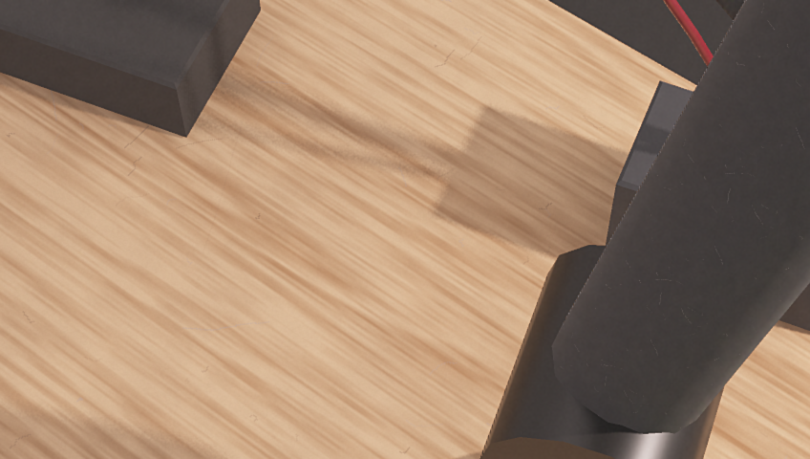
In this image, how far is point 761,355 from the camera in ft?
2.812

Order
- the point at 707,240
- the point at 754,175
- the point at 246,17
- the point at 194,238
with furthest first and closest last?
the point at 246,17
the point at 194,238
the point at 707,240
the point at 754,175

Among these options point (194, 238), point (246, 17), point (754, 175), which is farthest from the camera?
point (246, 17)

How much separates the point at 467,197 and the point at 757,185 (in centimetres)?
45.1

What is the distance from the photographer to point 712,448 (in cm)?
83.1

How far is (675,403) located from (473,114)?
0.376m

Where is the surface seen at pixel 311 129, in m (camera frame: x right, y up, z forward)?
(-0.050, 0.054, 0.931)

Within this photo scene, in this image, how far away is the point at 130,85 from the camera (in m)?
0.905

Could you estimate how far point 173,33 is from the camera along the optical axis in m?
0.905

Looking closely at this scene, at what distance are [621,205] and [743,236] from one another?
0.357 meters

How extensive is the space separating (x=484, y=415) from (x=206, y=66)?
24.2 cm

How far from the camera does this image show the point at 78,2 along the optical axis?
917 millimetres

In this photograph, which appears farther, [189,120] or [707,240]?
[189,120]

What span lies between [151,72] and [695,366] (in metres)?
0.425

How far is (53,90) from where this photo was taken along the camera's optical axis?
3.094 ft

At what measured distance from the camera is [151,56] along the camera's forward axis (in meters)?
0.898

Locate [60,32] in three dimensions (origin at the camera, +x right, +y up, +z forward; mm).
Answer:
(-181, 103, 906)

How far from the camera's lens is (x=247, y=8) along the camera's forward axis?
95.0cm

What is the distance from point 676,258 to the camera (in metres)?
0.509

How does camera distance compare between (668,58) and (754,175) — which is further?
(668,58)

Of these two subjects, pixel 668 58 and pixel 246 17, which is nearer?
pixel 246 17

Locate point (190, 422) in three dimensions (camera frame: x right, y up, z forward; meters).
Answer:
(-0.105, -0.094, 0.841)

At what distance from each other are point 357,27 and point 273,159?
0.099m
